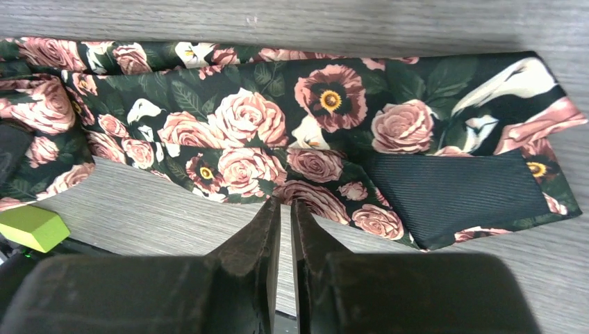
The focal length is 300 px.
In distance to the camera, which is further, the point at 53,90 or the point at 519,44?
the point at 53,90

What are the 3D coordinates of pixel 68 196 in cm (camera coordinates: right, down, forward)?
(-17.4, 2.0, 23.2)

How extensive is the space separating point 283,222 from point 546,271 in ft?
0.378

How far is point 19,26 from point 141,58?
7.5cm

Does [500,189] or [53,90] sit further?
[53,90]

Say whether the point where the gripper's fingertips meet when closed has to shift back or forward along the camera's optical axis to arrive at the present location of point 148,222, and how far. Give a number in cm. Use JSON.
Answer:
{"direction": "forward", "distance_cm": 6.3}

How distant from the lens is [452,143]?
0.311 ft

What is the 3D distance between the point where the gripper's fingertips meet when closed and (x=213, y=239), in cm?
7.2

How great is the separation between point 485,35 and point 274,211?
93mm

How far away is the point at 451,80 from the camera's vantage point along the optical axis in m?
0.084

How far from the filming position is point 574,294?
125mm

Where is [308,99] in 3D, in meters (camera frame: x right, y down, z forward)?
(0.006, -0.024, 0.101)

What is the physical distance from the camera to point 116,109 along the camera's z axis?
13.9cm

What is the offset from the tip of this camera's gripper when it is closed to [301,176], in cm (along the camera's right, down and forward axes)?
(0.7, -1.6, -2.3)

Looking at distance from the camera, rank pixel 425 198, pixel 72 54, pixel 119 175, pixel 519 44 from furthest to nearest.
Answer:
pixel 119 175, pixel 72 54, pixel 425 198, pixel 519 44

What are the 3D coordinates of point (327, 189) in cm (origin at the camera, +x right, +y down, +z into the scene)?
(1.5, 0.8, 12.6)

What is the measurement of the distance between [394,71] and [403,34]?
0.014 m

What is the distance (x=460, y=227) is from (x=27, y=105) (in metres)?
0.190

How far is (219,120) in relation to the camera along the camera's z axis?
0.120 metres

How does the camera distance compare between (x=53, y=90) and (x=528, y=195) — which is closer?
(x=528, y=195)

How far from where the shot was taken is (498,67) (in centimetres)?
7.9

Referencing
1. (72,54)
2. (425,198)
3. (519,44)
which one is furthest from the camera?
(72,54)

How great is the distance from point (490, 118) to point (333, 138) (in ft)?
0.157

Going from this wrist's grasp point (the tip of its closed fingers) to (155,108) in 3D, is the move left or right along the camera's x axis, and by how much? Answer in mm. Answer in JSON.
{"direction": "left", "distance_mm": 56}

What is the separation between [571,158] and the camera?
95 millimetres

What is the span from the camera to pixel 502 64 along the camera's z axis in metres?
0.079

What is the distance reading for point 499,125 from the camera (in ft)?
0.287
